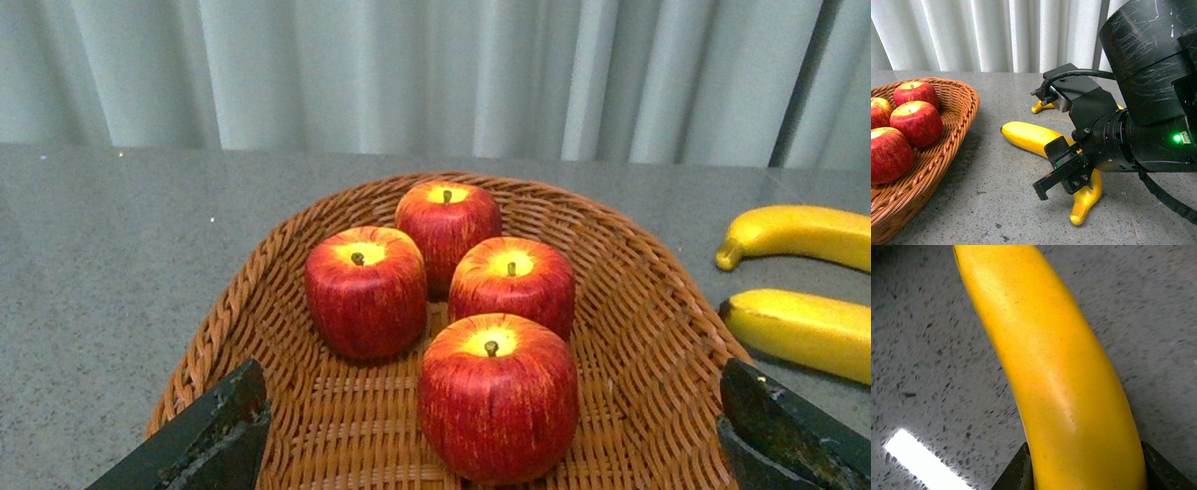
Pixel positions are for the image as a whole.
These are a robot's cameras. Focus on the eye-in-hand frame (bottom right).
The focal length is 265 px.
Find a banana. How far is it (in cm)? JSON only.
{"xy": [1060, 399], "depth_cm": 7.5}
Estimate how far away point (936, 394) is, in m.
0.128
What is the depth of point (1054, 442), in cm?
7.4
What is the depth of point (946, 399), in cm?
12.8
